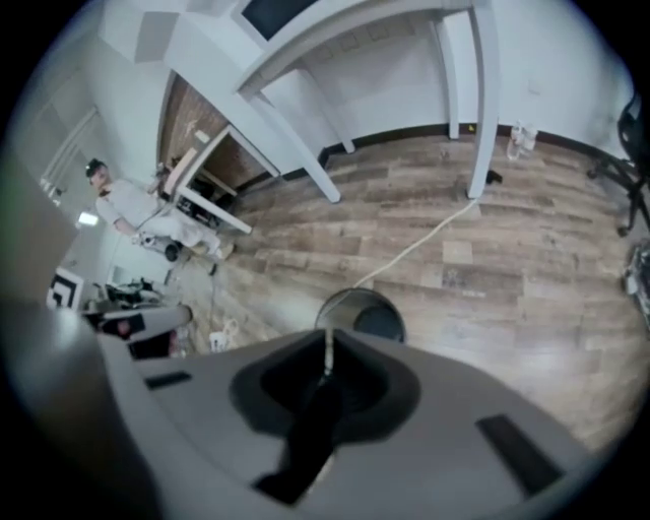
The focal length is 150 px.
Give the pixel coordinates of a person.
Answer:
(121, 203)

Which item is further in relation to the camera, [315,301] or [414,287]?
[315,301]

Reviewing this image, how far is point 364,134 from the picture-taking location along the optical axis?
92.0cm

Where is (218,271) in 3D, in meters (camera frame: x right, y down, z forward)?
(-1.187, 0.176, 1.437)

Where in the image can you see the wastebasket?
(360,315)

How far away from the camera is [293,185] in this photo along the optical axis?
50.80 inches

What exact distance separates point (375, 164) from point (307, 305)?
965 millimetres

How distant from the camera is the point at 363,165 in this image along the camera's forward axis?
943 millimetres

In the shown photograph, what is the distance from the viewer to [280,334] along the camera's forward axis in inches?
29.43

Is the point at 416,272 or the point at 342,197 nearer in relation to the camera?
the point at 416,272

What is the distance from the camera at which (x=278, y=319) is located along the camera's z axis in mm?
795

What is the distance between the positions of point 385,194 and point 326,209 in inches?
14.49

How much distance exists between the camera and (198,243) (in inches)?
44.78

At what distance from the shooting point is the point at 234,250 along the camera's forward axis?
1.404 m

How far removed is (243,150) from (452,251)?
198.2 centimetres

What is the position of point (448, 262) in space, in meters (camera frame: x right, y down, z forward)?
(0.468, 0.027, 0.501)

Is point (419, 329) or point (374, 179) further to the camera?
point (374, 179)

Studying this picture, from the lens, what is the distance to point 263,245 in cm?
114.3

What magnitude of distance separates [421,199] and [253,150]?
5.142 ft
